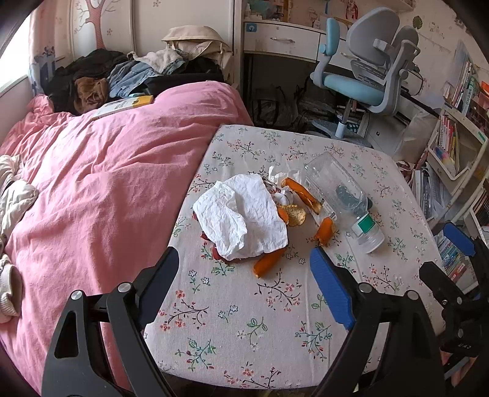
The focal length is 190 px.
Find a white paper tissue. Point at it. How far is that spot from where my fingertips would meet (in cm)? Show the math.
Where the fingertips would meet: at (243, 247), depth ≈ 13.1 cm
White paper tissue: at (237, 214), depth ≈ 20.0 cm
Forward = object depth − fingertip depth = 20.0 − 13.1 = 6.9 cm
Right of the fingertips ≈ -0.7 cm
Down from the fingertips ≈ -1.8 cm
Straight-line distance = √(forward² + right² + down²) = √(6.9² + (-0.7)² + (-1.8)²) = 7.2 cm
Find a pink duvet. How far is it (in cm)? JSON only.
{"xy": [112, 180], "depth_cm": 23.5}
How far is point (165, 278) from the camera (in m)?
0.087
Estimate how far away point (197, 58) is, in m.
0.696
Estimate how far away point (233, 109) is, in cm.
52.5
